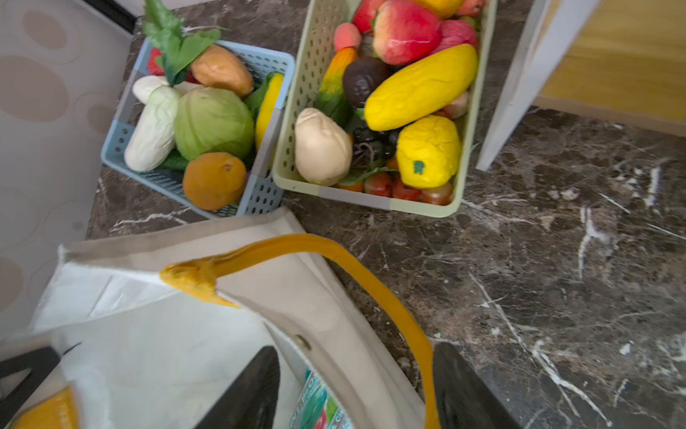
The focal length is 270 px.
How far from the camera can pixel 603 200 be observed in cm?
26.5

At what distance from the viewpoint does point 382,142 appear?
303mm

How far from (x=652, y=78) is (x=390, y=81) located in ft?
0.618

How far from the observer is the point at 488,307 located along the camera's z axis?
292 mm

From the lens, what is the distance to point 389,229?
0.342 m

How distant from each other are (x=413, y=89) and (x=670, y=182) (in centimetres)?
27.2

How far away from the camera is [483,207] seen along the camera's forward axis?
1.003 feet

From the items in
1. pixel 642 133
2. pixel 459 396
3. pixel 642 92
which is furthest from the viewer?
pixel 642 133

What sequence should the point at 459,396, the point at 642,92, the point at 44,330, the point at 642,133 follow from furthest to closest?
the point at 642,133 > the point at 44,330 > the point at 642,92 > the point at 459,396

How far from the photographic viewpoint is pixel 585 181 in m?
0.272

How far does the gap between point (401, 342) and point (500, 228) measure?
0.563 feet

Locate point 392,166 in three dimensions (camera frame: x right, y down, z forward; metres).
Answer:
(0.059, -0.053, 0.309)

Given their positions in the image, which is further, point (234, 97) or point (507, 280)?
point (234, 97)

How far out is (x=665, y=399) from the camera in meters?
0.232

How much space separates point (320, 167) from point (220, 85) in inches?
8.03

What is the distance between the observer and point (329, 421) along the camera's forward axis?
248mm

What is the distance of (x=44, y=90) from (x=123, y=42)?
0.644 feet

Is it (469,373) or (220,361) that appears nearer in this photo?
(469,373)

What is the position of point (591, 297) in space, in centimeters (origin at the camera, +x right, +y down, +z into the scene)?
(25.4, 7.9, 25.9)

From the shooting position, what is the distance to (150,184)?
387mm

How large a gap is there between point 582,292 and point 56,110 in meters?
0.902

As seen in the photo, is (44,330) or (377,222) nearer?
(44,330)

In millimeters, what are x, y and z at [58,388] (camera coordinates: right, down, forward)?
(-232, 133, 234)
